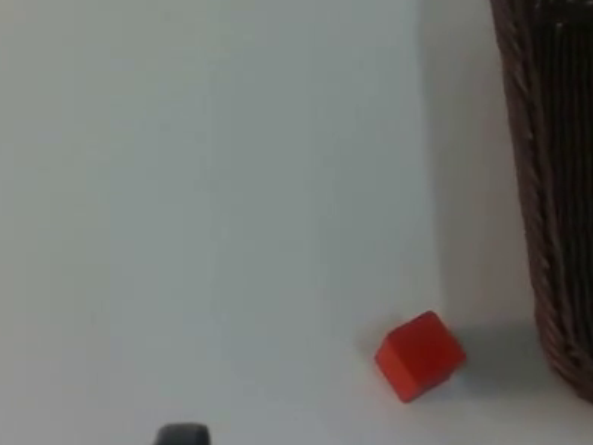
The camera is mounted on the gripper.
[request] What's the additional depth of the spot at pixel 587,23 compared with the spot at pixel 528,131? Use centimetres.
[reply] 11.9 centimetres
[request] how far the spot at pixel 480,380 from the spot at pixel 243,260
Use centimetres.
[reply] 13.2 centimetres
[request] Compare the depth of the spot at pixel 480,380 and the spot at pixel 371,94; which is closer to the camera?
[reply] The spot at pixel 480,380
